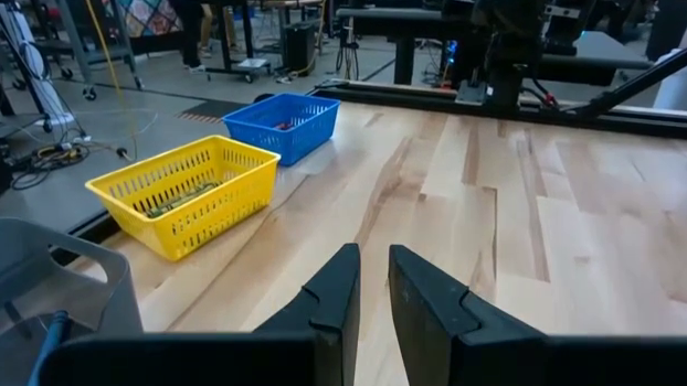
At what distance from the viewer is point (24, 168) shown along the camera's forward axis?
2323 millimetres

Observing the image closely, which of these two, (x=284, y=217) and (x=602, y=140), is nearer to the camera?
(x=284, y=217)

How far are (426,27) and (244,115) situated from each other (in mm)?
660

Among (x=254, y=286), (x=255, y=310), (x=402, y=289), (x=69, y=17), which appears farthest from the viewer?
(x=69, y=17)

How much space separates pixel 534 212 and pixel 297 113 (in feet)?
1.250

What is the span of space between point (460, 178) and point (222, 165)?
29.9 cm

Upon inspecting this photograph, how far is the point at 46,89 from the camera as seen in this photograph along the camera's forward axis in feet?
9.450

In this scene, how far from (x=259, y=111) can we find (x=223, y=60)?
14.206 feet

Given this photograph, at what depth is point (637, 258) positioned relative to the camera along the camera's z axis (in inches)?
12.79

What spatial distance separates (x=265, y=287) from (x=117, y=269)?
11.8 centimetres

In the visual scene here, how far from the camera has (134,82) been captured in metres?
4.261

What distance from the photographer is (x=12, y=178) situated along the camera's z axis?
7.210 feet

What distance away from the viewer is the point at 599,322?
26.3 cm

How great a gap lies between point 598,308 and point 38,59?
3727 millimetres

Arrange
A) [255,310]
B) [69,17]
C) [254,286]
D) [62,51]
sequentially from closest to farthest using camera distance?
[255,310], [254,286], [69,17], [62,51]

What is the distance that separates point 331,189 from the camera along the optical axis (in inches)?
17.15

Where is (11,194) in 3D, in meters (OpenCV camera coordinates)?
(-1.958, 0.010, 2.087)

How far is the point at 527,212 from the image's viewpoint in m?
0.392

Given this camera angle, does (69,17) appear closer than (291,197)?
No

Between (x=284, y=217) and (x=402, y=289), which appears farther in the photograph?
(x=284, y=217)

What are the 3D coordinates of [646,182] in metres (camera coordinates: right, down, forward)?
(0.385, -0.013, 0.451)

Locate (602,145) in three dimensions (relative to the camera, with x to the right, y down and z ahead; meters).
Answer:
(0.406, -0.075, 0.557)

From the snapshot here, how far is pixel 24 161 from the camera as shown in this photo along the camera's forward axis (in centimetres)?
237.0
